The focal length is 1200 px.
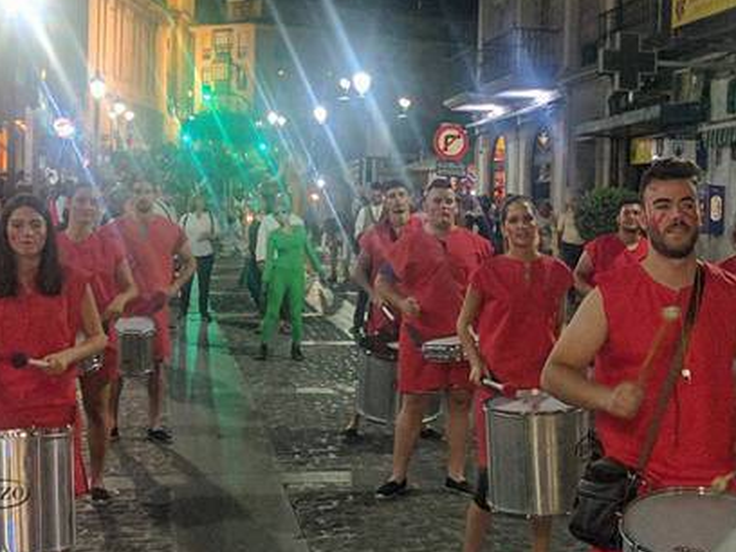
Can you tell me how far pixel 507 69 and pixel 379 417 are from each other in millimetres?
23636

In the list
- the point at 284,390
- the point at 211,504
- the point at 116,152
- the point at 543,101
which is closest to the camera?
the point at 211,504

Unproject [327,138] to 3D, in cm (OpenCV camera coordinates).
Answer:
(-251, -868, 7545)

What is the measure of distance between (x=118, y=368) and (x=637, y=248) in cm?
344

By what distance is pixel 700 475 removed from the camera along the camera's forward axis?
3.48 metres

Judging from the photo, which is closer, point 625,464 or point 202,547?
point 625,464

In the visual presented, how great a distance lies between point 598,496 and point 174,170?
181ft

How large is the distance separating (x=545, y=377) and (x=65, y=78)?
56496 mm

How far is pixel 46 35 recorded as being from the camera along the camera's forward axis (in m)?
48.8

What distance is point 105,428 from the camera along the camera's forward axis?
25.0 ft

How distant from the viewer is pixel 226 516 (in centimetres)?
711

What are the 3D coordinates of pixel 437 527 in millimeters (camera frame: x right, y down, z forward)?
(396, 1407, 6855)

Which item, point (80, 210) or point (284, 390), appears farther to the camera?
point (284, 390)

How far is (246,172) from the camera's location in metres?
70.5

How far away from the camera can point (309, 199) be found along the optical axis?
1077 inches

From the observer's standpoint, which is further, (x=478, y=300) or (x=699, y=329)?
(x=478, y=300)

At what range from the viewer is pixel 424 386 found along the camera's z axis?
286 inches

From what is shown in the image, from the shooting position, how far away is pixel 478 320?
640cm

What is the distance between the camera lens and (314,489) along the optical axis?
7.76m

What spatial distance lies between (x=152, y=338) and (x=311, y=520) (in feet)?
7.33

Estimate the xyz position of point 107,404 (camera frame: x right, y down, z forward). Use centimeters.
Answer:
(-160, 79, 764)

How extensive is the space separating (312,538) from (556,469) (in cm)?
200

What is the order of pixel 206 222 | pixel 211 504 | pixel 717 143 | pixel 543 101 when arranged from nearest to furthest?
pixel 211 504
pixel 206 222
pixel 717 143
pixel 543 101
